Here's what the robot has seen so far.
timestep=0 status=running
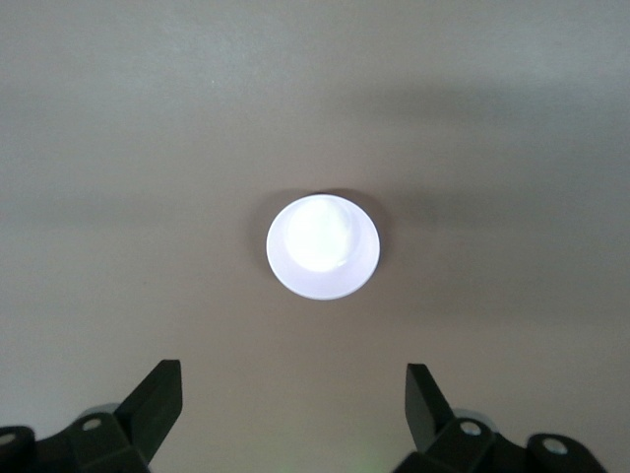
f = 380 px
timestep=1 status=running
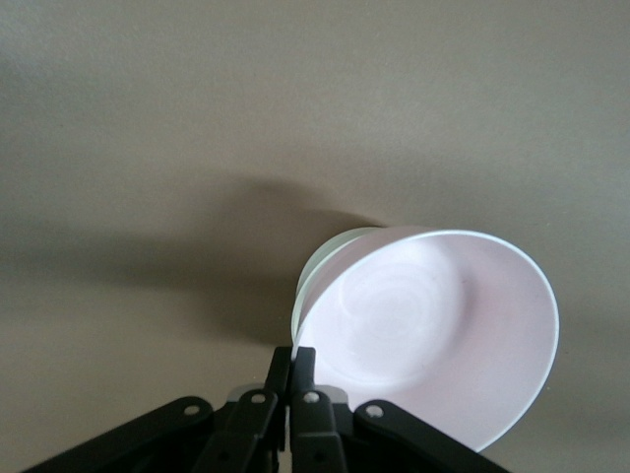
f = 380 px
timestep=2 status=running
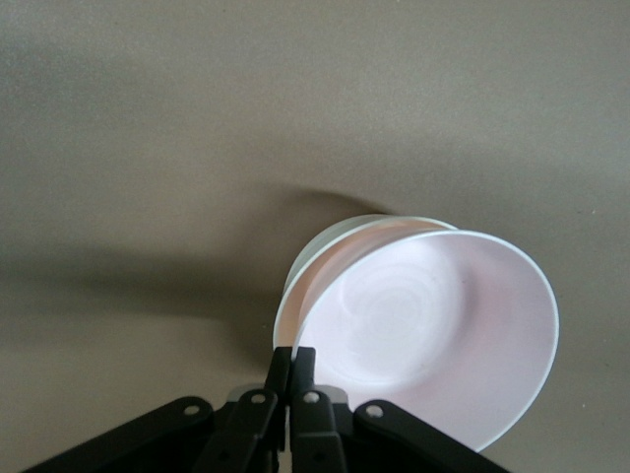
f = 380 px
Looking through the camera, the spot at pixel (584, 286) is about 25.5 cm away.
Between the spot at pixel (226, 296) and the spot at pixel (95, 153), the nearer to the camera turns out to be the spot at pixel (95, 153).
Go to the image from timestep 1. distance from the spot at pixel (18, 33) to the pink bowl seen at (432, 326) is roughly 25.4 cm
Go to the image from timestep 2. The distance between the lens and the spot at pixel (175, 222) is 18.7 cm.
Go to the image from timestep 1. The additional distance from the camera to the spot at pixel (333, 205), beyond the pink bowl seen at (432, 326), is 5.9 cm.
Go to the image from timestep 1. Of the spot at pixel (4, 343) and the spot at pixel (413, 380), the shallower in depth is the spot at pixel (413, 380).
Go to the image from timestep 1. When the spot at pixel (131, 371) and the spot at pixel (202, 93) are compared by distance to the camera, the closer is the spot at pixel (202, 93).
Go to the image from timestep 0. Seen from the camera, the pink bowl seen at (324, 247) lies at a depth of 43.9 cm.
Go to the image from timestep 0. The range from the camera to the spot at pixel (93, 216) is 43.7 cm.
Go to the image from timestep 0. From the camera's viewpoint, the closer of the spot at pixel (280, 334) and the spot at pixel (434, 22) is the spot at pixel (434, 22).
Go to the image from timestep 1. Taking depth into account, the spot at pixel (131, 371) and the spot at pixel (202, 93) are 18.6 cm apart.
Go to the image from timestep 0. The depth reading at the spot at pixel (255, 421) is 54.5 cm.
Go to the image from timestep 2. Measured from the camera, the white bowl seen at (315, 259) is 18.1 cm away.
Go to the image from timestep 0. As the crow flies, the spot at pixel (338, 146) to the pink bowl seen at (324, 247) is 11.4 cm.
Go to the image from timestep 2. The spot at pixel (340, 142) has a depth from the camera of 19.1 cm.
